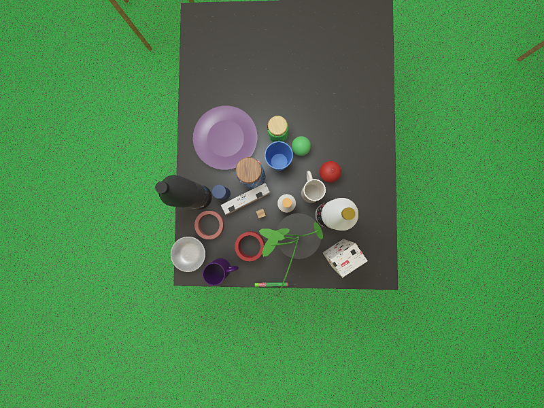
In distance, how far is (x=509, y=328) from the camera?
5.279 feet

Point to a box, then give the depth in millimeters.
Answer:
(245, 198), 923 millimeters

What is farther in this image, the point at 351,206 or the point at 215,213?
the point at 215,213

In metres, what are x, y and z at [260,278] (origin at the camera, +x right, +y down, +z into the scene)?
(-0.040, 0.263, 0.949)

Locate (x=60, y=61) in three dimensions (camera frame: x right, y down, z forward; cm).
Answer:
(-143.5, -96.5, 181.7)

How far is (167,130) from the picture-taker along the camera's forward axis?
176.1 cm

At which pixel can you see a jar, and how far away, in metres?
(277, 129), 0.872 metres

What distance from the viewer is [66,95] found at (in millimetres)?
1802

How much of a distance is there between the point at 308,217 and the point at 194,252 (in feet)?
1.414

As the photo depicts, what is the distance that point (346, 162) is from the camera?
3.144 ft

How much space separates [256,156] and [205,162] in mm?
182

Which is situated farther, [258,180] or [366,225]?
[366,225]

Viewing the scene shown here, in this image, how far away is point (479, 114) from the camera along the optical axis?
1.683m

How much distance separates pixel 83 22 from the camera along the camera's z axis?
1.825 m

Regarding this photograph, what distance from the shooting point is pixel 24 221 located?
1.768 metres

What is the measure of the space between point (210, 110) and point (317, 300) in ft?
4.174

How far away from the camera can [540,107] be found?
1.670 m

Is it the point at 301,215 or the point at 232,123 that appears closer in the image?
the point at 301,215

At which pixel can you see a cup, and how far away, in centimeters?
[278,155], 96.6 centimeters

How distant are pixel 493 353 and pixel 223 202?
1.862m

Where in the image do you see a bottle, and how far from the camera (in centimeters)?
(183, 192), 72.1 centimeters
